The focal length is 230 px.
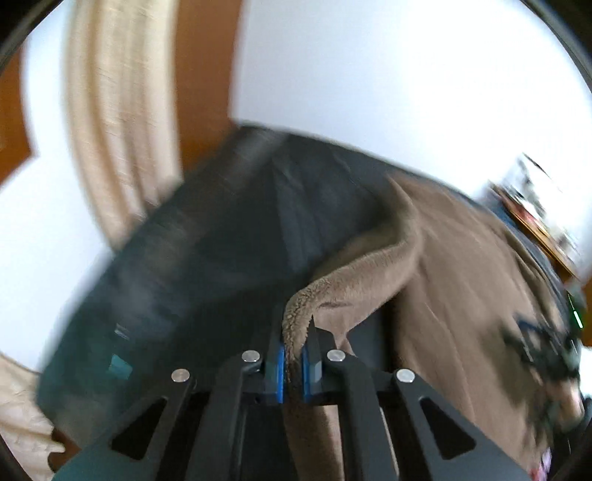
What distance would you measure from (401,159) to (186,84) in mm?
1549

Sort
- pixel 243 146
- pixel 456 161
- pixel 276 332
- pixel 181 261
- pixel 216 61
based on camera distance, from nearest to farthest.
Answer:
pixel 276 332
pixel 181 261
pixel 243 146
pixel 216 61
pixel 456 161

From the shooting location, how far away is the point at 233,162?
15.62 inches

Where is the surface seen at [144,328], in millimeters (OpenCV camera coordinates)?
(-151, 86, 175)

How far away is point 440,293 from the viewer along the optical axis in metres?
0.22

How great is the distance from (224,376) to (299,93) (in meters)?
1.67

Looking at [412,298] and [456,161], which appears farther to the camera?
[456,161]

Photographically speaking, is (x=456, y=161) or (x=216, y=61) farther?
(x=456, y=161)

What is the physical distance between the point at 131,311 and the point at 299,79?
160.4cm

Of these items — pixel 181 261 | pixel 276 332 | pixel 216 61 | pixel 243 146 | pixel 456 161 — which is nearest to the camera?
pixel 276 332

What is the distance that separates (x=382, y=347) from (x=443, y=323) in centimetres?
7.3

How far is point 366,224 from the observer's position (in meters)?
0.33

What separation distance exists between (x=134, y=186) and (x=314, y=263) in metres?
0.70

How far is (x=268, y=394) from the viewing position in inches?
2.35

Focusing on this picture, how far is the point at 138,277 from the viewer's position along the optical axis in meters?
0.21

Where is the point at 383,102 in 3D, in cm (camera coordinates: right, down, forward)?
(60.5, -96.5, 127.5)

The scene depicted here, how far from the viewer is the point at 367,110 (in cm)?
134.9

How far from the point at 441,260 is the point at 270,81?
1578 mm

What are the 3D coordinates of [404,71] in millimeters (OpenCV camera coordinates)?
(718, -1131, 1064)

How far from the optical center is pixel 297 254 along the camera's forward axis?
0.27 m

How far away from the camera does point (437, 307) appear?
20.5 cm

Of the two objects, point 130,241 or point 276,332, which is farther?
point 130,241

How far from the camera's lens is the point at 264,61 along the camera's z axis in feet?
3.84
